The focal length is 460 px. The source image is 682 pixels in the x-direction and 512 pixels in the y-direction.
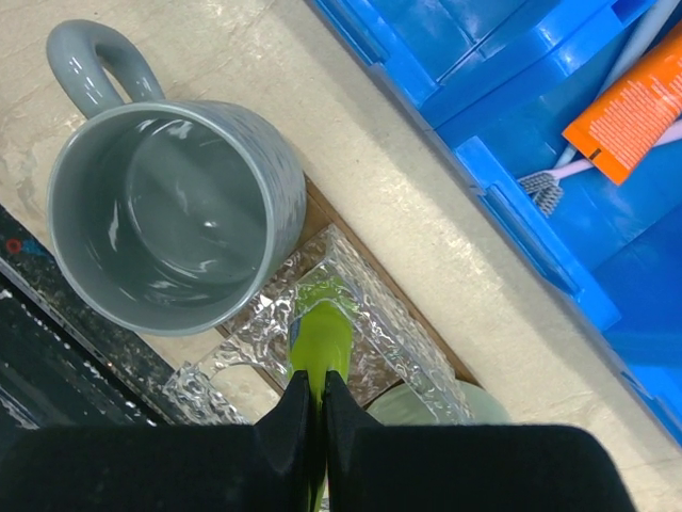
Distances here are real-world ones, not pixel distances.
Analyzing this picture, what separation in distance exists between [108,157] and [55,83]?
11.6 centimetres

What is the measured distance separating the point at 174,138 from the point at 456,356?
0.221 meters

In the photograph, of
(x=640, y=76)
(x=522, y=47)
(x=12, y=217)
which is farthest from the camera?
(x=12, y=217)

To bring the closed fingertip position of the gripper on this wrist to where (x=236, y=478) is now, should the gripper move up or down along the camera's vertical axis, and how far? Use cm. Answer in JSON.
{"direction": "up", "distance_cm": 1.8}

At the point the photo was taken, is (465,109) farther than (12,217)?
No

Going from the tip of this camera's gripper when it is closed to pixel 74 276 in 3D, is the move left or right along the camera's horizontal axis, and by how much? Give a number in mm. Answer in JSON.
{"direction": "left", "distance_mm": 98}

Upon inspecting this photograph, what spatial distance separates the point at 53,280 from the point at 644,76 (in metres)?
0.378

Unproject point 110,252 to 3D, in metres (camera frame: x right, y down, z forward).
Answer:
(-0.106, -0.002, 0.208)

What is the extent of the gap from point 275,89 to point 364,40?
0.071 metres

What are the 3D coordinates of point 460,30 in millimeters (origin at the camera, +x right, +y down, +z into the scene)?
(67, -126, 261)

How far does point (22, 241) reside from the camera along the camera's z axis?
304mm

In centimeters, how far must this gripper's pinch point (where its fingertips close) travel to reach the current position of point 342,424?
5.4

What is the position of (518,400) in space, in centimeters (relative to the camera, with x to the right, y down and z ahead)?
(12.2, 10.0, 32.0)

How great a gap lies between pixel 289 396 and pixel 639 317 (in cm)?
20.8

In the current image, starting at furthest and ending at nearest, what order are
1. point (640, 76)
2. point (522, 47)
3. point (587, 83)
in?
1. point (587, 83)
2. point (640, 76)
3. point (522, 47)

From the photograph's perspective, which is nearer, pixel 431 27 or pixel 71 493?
pixel 71 493

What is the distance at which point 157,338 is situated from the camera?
0.305 meters

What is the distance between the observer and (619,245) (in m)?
0.291

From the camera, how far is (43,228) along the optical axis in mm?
287

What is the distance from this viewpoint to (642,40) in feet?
0.838

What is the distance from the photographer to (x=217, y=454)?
0.127 ft

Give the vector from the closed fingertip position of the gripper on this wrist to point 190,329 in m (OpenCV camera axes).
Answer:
(-0.053, -0.009, 0.037)

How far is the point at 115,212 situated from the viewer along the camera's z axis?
21.9 cm

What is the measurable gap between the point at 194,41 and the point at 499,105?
17.7 cm

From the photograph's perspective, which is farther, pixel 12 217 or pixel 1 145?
pixel 12 217

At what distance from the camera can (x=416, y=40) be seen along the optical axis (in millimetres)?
262

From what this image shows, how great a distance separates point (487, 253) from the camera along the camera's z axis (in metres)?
0.295
